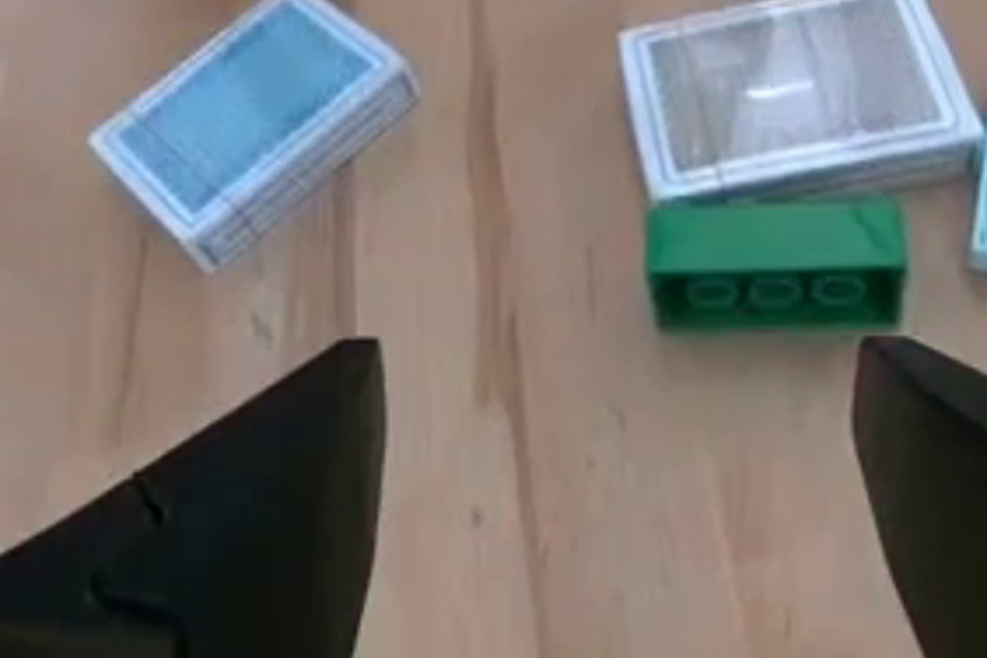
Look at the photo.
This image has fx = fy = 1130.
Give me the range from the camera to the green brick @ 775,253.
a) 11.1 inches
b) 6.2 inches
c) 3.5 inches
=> a) 11.1 inches
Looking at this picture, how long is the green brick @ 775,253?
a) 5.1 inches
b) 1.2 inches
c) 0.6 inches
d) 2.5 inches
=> d) 2.5 inches
